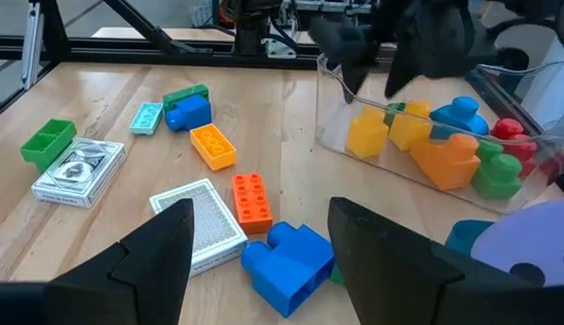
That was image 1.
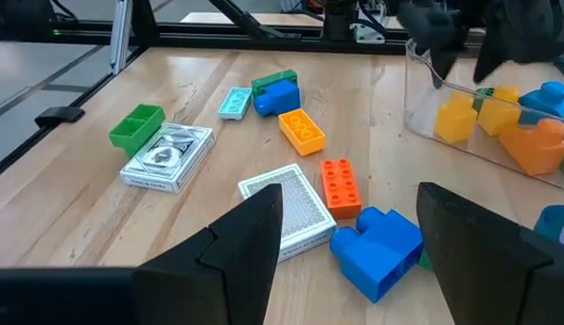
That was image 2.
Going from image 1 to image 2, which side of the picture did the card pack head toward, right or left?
right
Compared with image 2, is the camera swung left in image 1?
no
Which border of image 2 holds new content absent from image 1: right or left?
left
